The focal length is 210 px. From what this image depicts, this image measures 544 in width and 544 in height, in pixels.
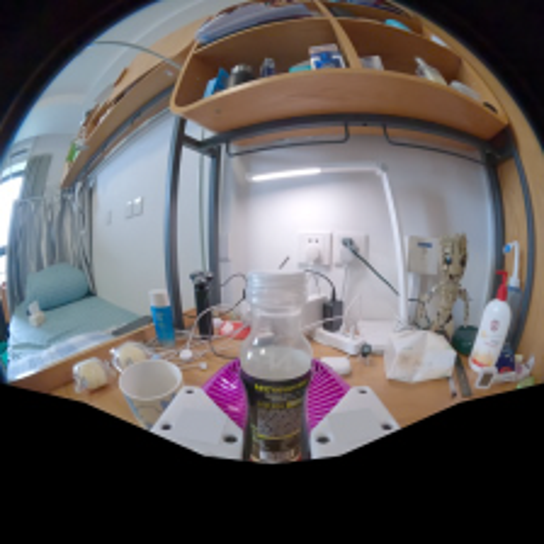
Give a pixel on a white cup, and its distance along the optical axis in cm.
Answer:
[151, 382], 21.6 cm

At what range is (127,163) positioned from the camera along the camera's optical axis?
82.9 centimetres

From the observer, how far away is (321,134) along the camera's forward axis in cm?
46.4

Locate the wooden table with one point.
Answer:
(74,389)

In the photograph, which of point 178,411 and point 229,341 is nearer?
point 178,411

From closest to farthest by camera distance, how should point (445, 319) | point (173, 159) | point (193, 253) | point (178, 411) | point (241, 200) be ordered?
point (178, 411) → point (445, 319) → point (173, 159) → point (241, 200) → point (193, 253)

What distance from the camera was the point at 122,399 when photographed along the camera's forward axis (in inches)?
8.55

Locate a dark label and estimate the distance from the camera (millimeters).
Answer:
[275,399], 101 millimeters

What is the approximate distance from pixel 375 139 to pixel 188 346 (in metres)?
0.675

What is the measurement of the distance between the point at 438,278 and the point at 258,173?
56.8cm

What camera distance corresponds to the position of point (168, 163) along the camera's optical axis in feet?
1.363

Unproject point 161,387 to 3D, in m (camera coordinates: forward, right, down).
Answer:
(0.222, -0.150, 0.156)

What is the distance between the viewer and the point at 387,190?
1.268 feet

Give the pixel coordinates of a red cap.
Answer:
(503, 292)

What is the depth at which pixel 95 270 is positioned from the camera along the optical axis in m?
1.108

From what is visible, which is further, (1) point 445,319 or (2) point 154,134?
(2) point 154,134

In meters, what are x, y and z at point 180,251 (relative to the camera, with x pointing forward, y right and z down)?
(0.726, -0.339, -0.071)

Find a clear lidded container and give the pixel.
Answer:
(280, 307)

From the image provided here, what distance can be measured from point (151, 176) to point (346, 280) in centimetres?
87.7

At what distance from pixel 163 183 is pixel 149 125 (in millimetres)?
433

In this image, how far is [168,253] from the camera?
44.5 centimetres

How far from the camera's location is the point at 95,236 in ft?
3.470
